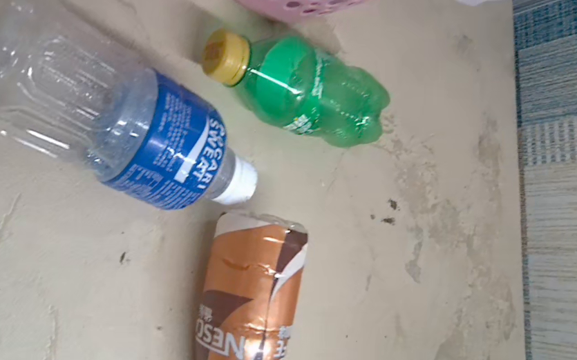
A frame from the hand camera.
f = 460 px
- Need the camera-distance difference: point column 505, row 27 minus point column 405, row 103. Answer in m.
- 0.24 m.
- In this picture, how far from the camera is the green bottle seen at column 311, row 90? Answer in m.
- 0.31 m.
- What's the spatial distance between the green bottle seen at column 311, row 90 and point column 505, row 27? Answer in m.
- 0.58 m.
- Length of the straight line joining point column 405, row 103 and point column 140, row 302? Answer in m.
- 0.35 m.
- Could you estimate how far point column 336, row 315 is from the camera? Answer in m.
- 0.40 m.
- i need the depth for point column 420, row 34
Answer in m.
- 0.55 m.
